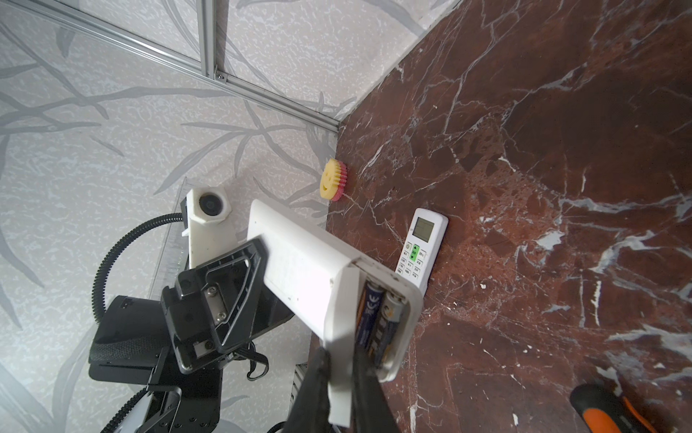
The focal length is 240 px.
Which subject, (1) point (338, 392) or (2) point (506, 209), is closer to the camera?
(1) point (338, 392)

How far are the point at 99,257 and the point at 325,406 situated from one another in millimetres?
738

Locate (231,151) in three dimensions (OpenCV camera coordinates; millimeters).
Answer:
(-308, -183, 709)

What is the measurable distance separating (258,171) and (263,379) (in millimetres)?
559

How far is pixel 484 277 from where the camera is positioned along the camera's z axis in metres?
0.272

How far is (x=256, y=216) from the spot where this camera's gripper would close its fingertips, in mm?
108

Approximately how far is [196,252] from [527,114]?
368 mm

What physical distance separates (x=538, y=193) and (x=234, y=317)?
29.7 cm

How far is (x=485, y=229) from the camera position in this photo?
0.283 meters

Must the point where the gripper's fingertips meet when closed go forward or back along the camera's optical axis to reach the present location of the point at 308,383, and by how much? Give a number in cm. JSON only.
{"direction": "back", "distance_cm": 2.2}

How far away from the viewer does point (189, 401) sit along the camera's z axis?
9.46 inches

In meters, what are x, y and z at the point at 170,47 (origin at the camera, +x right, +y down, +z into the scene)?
(-0.431, -0.414, 0.631)

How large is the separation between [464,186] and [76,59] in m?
0.884

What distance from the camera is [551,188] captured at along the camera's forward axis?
0.233m

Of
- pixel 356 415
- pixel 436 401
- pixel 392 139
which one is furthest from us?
pixel 392 139

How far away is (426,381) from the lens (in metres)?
0.316

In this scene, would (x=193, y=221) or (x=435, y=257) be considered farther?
(x=435, y=257)

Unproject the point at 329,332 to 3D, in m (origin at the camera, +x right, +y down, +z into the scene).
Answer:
(-0.003, 0.039, 0.089)

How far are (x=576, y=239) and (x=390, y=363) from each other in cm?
20.8

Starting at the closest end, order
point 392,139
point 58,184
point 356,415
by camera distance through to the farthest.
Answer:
point 356,415 → point 392,139 → point 58,184

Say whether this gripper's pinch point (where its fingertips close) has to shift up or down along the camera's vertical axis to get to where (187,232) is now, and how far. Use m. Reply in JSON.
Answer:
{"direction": "up", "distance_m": 0.038}

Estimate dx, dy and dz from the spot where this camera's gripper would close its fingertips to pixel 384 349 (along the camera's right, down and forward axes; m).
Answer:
(0.023, 0.008, 0.022)

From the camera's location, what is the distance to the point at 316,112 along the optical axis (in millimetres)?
801

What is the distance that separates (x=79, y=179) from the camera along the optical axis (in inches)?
22.03

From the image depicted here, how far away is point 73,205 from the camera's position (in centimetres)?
55.2

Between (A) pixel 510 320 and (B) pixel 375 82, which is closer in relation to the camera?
(A) pixel 510 320

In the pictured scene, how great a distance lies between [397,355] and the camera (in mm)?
116
